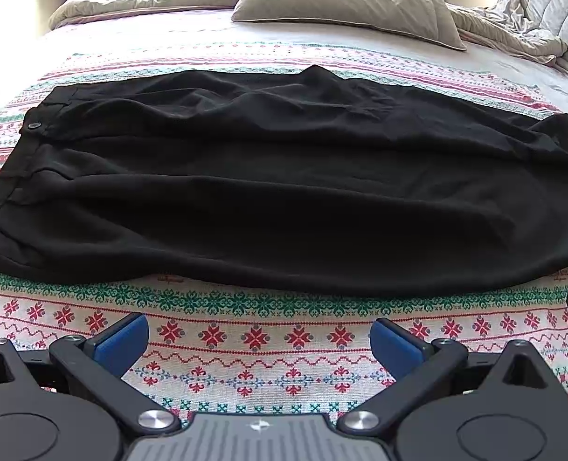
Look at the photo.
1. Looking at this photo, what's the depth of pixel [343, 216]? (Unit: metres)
Pixel [343, 216] sits about 0.275 metres away.
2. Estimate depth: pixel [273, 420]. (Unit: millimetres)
It's 60 millimetres away.
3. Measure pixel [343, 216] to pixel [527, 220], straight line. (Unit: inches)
Roughly 8.4 inches.
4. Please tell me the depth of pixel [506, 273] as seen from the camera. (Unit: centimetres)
That's 24.9 centimetres.
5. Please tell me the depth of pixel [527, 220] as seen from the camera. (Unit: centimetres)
It's 30.2 centimetres away.
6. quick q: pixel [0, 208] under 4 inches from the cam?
Nope
